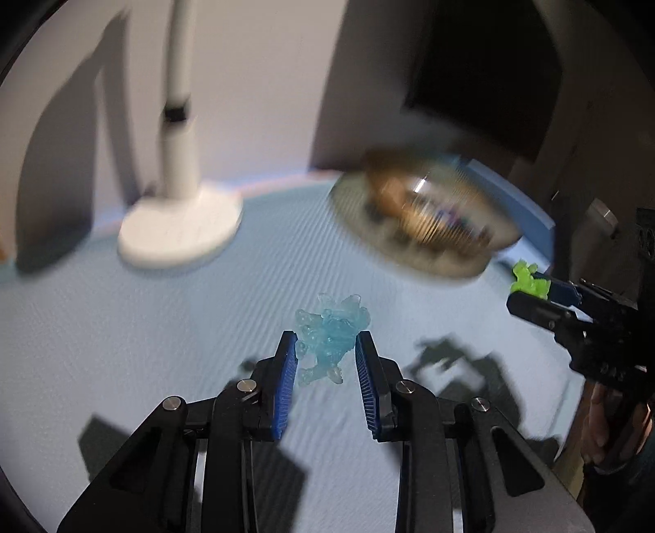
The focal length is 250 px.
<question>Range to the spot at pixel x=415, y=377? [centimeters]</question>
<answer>18.9 centimeters, roughly.</answer>
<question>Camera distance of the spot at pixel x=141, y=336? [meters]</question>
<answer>I'd estimate 0.165 meters.</answer>
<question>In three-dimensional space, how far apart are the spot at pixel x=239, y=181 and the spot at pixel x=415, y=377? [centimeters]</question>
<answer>Just about 36.5 centimeters.</answer>
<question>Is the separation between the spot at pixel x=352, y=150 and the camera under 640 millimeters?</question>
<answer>yes</answer>
